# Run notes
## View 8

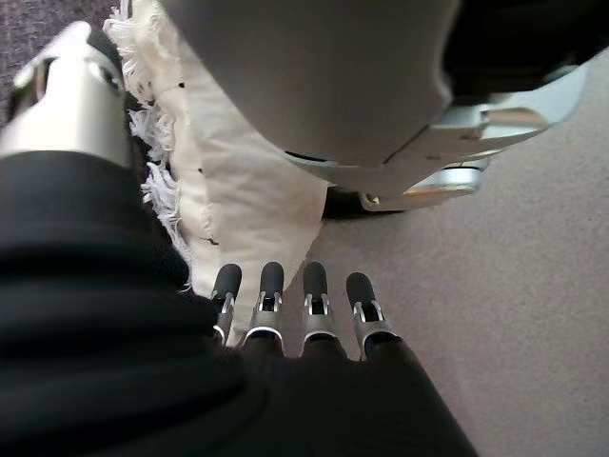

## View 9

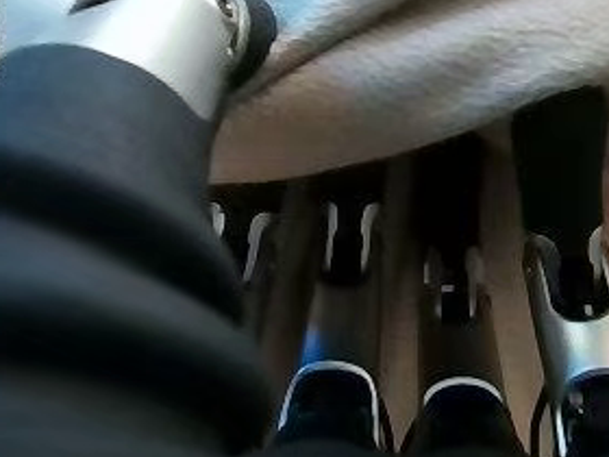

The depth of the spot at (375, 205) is 4.9 inches.
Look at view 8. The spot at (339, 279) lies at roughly 24.9 inches from the camera.
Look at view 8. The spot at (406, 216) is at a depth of 23.5 inches.
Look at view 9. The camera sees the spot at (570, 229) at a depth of 4.1 inches.
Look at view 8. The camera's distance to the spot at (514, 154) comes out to 21.8 inches.
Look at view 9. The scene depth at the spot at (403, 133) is 4.2 inches.
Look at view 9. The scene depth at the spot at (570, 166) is 4.0 inches.
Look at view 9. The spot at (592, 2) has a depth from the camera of 3.7 inches.
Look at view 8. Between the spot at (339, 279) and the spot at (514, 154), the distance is 15.6 inches.
